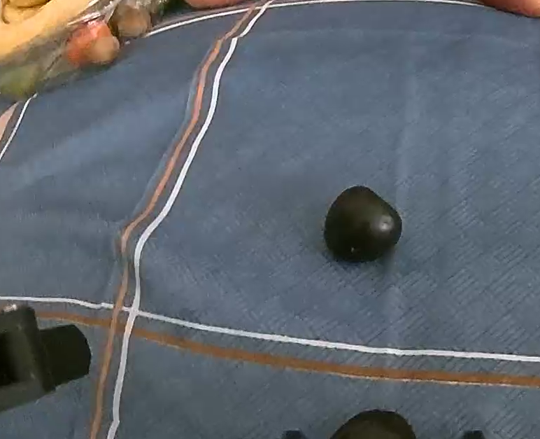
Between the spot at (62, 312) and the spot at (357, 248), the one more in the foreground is the spot at (357, 248).
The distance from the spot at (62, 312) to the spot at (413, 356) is 0.150m.
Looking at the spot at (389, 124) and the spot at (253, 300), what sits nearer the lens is the spot at (253, 300).
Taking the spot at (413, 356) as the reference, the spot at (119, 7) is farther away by 0.142m.
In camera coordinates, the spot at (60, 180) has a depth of 0.230m.
